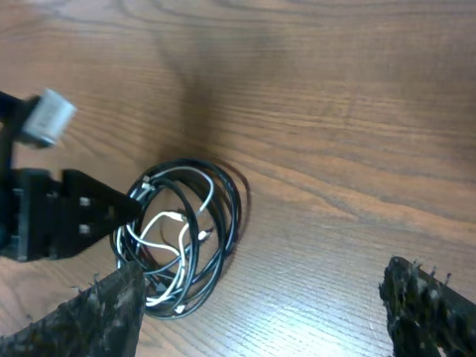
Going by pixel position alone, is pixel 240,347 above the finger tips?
no
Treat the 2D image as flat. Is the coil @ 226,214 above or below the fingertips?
above
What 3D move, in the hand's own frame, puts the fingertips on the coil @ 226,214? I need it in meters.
left 0.034 m, down 0.105 m and forward 0.220 m
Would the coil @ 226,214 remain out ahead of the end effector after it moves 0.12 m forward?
yes
